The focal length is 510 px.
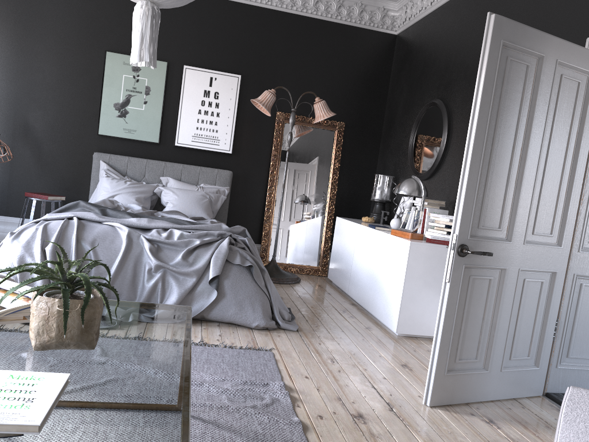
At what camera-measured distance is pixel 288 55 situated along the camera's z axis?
22.9 ft

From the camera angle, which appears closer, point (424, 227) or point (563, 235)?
point (563, 235)

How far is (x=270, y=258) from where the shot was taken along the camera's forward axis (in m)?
7.08

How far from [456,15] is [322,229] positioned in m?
3.17

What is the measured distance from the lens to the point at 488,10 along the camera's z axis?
4.92 meters

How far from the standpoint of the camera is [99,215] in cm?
464

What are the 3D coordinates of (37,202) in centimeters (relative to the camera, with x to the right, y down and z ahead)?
(-332, -37, 660)

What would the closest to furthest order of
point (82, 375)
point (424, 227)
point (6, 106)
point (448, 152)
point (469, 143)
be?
1. point (82, 375)
2. point (469, 143)
3. point (424, 227)
4. point (448, 152)
5. point (6, 106)

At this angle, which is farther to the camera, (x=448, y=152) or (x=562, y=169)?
(x=448, y=152)

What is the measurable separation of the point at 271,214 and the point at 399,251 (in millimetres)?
2683

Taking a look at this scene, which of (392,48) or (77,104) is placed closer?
(77,104)

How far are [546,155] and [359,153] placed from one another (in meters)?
4.15

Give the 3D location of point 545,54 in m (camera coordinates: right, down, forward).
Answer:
(1.55, -1.09, 3.14)

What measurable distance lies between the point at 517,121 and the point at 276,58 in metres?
4.47

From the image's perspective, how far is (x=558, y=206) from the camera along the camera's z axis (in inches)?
134

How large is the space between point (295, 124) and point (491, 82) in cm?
429

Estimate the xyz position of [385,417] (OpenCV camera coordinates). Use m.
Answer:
(0.52, 1.07, 2.92)

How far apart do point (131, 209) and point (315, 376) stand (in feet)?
10.3

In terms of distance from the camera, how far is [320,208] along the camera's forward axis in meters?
7.20

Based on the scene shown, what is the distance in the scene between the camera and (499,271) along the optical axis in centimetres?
327

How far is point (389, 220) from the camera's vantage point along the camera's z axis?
675 cm

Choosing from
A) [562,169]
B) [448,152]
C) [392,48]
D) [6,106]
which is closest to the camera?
[562,169]

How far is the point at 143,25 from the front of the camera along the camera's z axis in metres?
3.15
